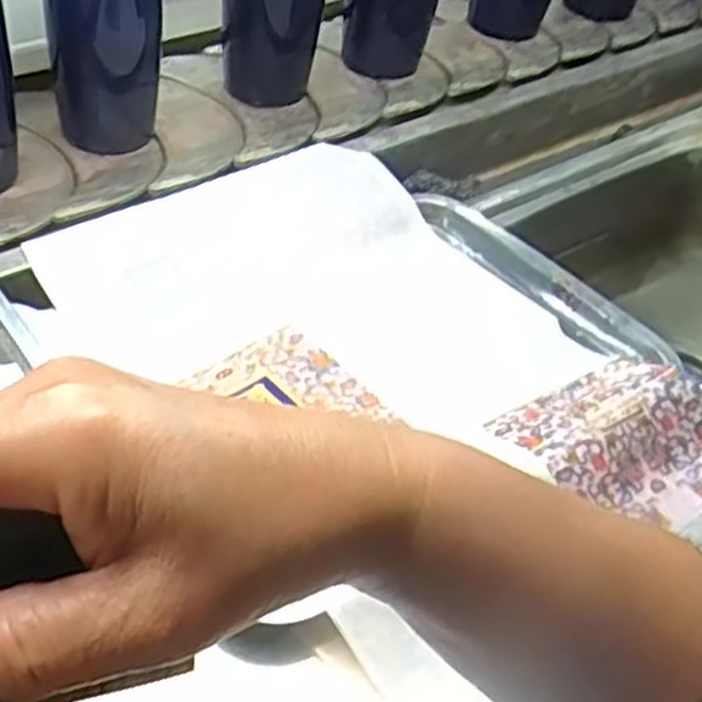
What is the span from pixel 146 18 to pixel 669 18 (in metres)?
0.661

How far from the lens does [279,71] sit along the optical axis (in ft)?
2.498

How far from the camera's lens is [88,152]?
0.688 meters

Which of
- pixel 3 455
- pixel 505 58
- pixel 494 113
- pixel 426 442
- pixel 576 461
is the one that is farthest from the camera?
pixel 505 58

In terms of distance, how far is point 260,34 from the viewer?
743 mm

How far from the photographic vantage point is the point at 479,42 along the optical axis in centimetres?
93.4

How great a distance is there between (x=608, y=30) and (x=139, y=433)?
3.057 feet

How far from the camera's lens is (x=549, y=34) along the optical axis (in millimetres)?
966

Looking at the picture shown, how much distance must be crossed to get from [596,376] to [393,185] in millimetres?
219

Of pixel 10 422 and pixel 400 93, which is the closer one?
pixel 10 422

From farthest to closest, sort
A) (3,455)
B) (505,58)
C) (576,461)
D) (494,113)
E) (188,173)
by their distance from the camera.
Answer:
(505,58)
(494,113)
(188,173)
(576,461)
(3,455)

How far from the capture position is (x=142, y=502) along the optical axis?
6.81 inches

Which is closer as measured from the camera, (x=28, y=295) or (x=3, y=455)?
(x=3, y=455)

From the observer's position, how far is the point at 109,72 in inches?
25.75

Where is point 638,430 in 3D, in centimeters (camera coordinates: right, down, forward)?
(17.0, 4.8, 53.7)

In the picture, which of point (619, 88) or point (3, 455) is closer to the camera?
point (3, 455)

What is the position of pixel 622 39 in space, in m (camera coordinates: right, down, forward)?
(0.281, -0.323, 0.963)

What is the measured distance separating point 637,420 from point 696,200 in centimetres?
43.7

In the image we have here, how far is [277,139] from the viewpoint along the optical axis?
73.0cm

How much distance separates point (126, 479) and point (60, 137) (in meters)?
0.589

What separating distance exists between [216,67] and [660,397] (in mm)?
490

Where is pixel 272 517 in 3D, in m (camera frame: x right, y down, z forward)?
(-0.017, 0.036, 0.186)

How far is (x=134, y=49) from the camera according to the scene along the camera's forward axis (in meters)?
0.652
